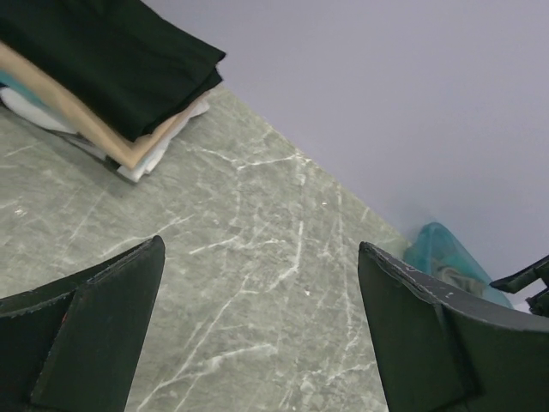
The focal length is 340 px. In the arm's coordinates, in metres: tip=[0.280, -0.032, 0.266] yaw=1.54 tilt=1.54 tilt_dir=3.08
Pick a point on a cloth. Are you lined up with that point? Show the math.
Cloth: pixel (134, 68)
Going straight down, the gripper lands at: (95, 354)
Gap right in the picture ≈ -0.074 m (measured parallel to the ground, though from here the point appears right of the landing spot)
Gap up in the picture ≈ 0.264 m
Picture right, in the arm's axes = (cos(yaw), sin(yaw)) = (cos(1.54), sin(1.54)) = (0.031, 1.000)
Picture up, in the arm's axes = (-sin(yaw), cos(yaw)) = (-1.000, 0.031)
Move = gap right · picture right + gap up · picture up = -0.074 · (0.031, 1.000) + 0.264 · (-1.000, 0.031) = (-0.266, -0.066) m
New position = tip + move = (0.280, -0.032) + (-0.266, -0.066) = (0.014, -0.098) m
Distance to move = √((-0.266)² + (-0.066)²) = 0.274 m
Lined up (within 0.02 m)? 0.274 ≥ 0.02, so no
